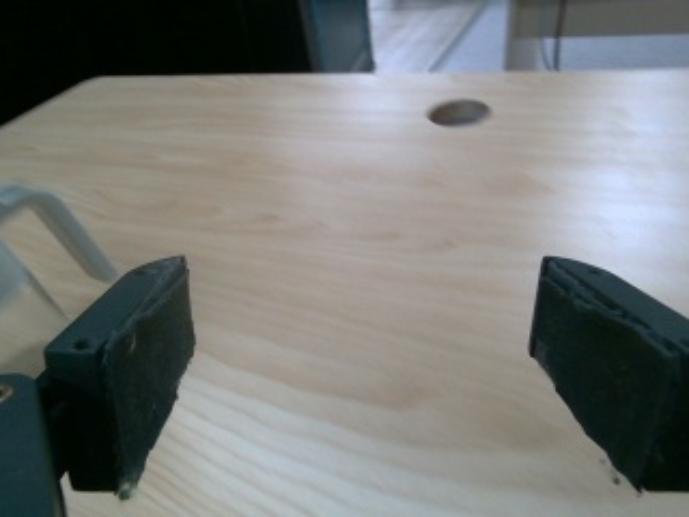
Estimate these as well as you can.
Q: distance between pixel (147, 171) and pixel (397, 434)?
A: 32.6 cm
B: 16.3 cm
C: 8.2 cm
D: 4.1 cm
A
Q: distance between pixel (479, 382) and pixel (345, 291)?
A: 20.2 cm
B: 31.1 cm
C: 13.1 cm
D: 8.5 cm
D
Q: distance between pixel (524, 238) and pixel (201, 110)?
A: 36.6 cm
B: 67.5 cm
A
